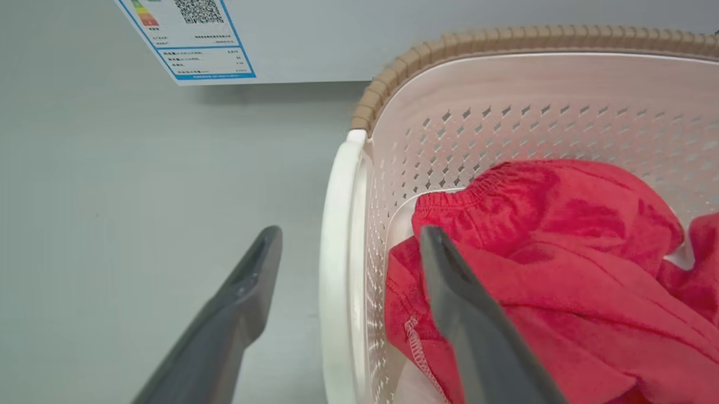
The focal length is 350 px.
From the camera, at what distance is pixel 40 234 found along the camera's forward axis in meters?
0.272

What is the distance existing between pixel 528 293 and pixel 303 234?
17.5 centimetres

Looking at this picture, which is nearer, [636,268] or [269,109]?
[636,268]

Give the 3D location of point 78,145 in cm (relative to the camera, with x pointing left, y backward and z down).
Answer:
(25.3, -30.5, -5.1)

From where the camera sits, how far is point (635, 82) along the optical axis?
0.638 feet

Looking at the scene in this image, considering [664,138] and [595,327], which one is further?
[664,138]

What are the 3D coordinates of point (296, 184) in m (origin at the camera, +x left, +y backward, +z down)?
(0.054, -0.302, -0.015)

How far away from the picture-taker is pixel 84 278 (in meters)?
0.262

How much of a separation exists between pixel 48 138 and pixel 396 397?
366 millimetres

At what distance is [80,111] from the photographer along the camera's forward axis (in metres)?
0.317

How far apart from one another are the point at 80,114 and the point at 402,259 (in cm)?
32.4

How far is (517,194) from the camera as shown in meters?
0.227

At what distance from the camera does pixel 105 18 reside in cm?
35.7

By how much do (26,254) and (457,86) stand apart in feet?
1.144

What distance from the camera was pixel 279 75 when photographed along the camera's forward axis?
0.949 feet

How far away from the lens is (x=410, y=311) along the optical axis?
20.9cm

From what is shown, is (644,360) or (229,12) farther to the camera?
(229,12)
